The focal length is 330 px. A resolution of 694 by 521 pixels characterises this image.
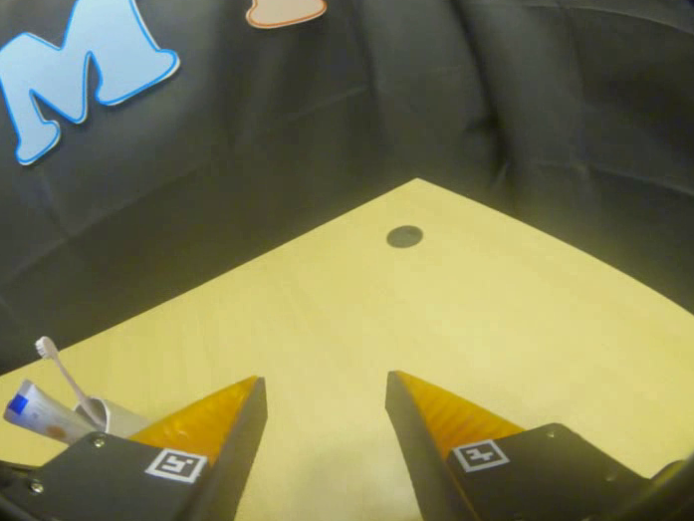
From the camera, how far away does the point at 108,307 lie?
1.705 feet

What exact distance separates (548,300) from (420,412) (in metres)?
0.247

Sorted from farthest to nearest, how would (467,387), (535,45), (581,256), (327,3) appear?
1. (327,3)
2. (535,45)
3. (581,256)
4. (467,387)

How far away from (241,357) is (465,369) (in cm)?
25.5

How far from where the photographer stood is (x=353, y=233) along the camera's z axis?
1.708ft

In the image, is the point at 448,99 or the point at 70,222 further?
the point at 448,99

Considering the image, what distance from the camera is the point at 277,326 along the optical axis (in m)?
0.388

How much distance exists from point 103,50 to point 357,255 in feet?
1.908

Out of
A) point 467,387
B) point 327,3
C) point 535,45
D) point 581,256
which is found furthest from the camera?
point 327,3

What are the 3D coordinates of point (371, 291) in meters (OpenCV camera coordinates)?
(0.030, 0.042, 0.383)

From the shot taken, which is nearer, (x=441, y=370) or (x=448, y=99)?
(x=441, y=370)

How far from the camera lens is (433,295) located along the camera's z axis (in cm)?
34.3

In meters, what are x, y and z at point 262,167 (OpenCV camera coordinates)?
(-0.151, -0.189, 0.540)

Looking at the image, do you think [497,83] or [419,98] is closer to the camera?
[497,83]

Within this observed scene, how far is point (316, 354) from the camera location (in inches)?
12.81

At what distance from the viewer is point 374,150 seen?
62.9cm

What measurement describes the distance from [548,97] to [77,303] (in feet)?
3.418

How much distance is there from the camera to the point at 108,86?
335 mm

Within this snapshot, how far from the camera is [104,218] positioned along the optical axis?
1.462ft

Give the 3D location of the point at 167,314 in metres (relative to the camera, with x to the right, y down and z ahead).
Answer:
(-0.296, 0.107, 0.468)

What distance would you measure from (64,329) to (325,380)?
2.085 feet

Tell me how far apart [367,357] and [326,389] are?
0.054m

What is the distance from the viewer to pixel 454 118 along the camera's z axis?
1.918 feet
